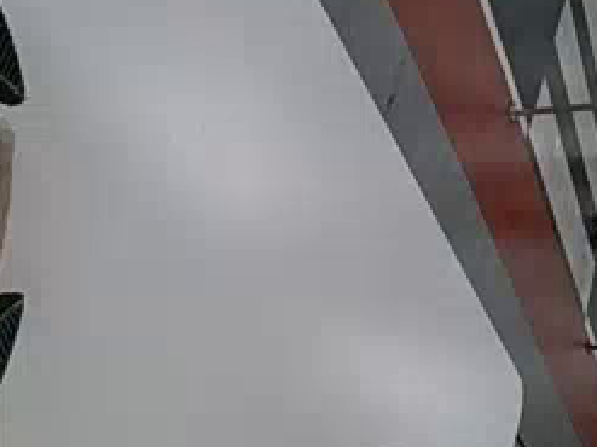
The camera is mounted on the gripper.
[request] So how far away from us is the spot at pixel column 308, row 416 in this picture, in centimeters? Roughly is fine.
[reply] Looks like 38 cm.
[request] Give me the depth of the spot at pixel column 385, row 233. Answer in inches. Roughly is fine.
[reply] About 18 in.
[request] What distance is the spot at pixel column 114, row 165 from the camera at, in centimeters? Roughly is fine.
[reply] Its depth is about 25 cm.
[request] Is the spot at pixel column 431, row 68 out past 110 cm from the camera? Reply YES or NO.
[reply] YES.
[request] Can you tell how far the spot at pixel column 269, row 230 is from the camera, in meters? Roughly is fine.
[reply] That's 0.34 m.
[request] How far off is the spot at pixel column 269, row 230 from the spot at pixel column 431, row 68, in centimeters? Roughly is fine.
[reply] My estimate is 230 cm.
